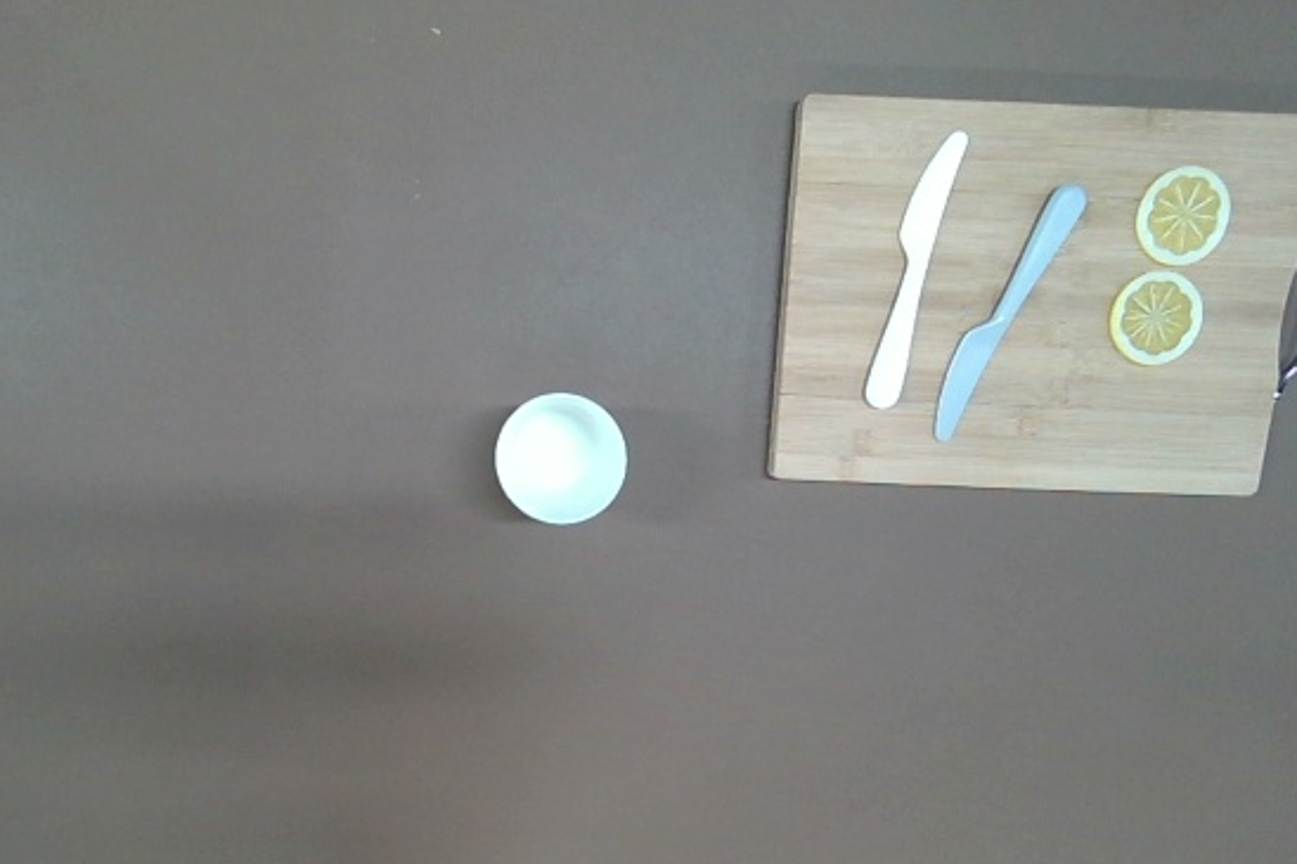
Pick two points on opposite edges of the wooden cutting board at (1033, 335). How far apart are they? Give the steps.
Real size ≈ 23.9 cm
Opposite edges: (1027, 486), (1043, 106)
Size in the image = √((1043 − 1027)² + (486 − 106)²) = 380 px
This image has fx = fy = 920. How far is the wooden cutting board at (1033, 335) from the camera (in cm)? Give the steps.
Depth = focal length × real size / size in the image = 920 × 23.9 / 380 = 57.9 cm
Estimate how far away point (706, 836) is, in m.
0.669
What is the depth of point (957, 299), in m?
0.587
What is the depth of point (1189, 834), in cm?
67.2
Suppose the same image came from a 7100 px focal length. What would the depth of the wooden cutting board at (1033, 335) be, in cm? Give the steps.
Depth = focal length × real size / size in the image = 7100 × 23.9 / 380 = 446.6 cm
